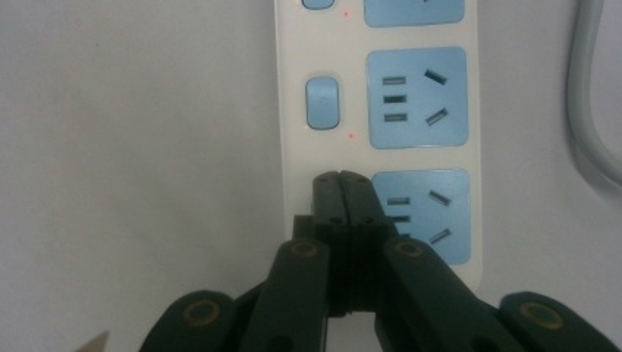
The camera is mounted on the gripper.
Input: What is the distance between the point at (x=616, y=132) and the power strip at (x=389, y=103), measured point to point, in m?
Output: about 0.109 metres
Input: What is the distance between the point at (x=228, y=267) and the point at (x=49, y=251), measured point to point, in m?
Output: about 0.085 metres
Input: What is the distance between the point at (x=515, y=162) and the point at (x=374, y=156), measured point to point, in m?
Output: about 0.073 metres
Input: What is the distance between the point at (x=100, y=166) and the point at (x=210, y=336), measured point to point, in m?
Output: about 0.128 metres
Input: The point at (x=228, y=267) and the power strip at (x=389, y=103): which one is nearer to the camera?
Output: the power strip at (x=389, y=103)
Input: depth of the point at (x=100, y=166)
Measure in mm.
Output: about 146 millimetres
